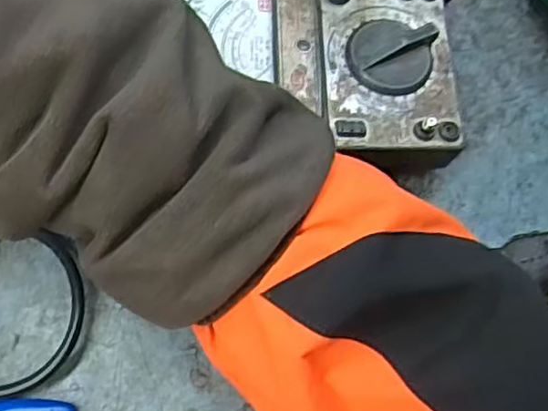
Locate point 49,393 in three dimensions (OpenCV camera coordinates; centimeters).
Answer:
(-11.5, 9.6, 32.5)

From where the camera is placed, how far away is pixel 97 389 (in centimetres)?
32.8

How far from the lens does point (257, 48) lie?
0.35 meters

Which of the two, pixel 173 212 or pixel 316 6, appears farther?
pixel 316 6

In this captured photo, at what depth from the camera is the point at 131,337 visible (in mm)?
339

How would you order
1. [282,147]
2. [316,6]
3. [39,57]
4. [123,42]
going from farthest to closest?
[316,6] → [282,147] → [123,42] → [39,57]

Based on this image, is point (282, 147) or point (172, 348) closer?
point (282, 147)

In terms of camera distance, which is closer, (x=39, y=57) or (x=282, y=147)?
(x=39, y=57)

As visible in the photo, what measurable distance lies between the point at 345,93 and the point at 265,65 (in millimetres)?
45

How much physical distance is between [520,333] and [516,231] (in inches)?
5.66

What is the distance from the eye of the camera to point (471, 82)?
0.41 m

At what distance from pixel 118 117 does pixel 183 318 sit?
0.08 m

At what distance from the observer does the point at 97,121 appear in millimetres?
211

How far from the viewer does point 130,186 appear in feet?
0.72

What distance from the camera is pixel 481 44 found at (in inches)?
16.65

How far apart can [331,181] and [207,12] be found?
0.494 feet

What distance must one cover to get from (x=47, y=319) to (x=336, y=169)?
0.18 m

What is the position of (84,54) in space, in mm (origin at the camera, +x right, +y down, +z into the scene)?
(-63, -50, 210)

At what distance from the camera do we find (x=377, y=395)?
0.24 metres

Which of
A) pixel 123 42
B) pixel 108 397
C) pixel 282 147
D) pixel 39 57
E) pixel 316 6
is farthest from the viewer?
pixel 316 6

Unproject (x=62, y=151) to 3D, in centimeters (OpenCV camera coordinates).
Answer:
(-7.2, -1.8, 21.4)

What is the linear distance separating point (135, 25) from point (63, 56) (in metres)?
0.03

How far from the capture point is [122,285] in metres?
0.24
